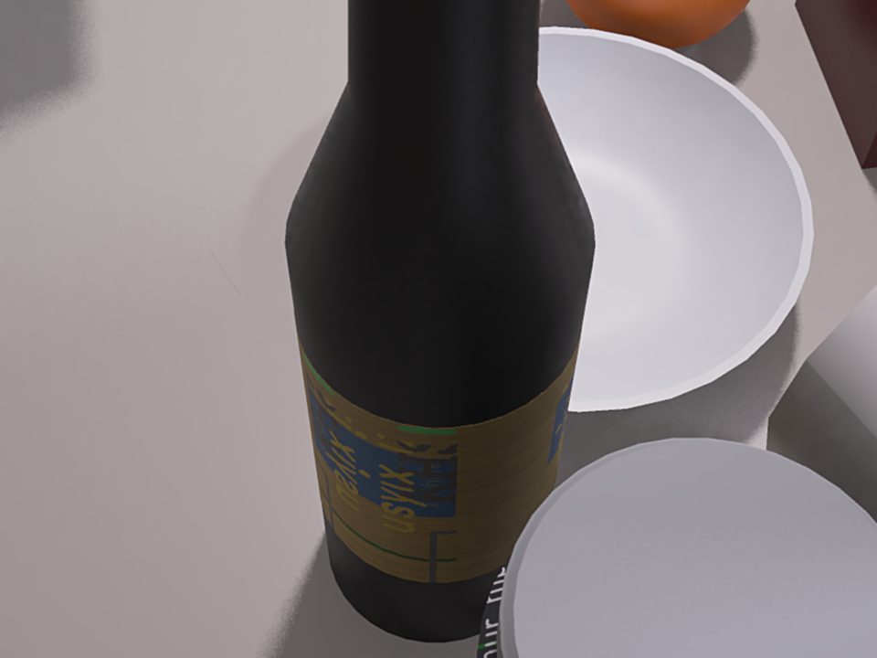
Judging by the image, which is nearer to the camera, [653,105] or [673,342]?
[673,342]

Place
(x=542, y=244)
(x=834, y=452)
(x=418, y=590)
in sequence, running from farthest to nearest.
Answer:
(x=418, y=590), (x=834, y=452), (x=542, y=244)

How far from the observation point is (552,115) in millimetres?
447

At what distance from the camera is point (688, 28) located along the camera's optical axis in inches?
17.57

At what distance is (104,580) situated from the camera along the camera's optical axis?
14.34 inches

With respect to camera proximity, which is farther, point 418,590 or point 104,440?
point 104,440

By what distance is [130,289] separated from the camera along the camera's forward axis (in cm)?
41.9

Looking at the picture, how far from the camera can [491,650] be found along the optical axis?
8.46 inches

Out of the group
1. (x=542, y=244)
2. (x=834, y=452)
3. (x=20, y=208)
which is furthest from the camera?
(x=20, y=208)

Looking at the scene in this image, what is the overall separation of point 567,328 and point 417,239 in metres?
0.042

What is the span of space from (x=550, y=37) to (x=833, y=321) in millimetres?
130

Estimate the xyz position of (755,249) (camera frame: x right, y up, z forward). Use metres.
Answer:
(0.097, 0.025, 0.409)

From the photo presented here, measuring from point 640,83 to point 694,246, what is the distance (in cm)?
5.9

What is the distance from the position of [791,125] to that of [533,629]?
0.306m

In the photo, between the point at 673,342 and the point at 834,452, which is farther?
the point at 673,342

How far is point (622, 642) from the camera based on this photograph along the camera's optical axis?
0.197 metres

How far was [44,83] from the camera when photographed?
0.468 m

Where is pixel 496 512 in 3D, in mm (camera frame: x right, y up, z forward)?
(13, -41, 297)

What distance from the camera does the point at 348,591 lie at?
354 mm

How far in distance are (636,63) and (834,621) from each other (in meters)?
0.274

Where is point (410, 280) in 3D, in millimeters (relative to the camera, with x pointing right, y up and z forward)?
(-5, 8, 230)

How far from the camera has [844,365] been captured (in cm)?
26.3

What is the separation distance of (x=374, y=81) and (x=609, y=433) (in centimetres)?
20.5
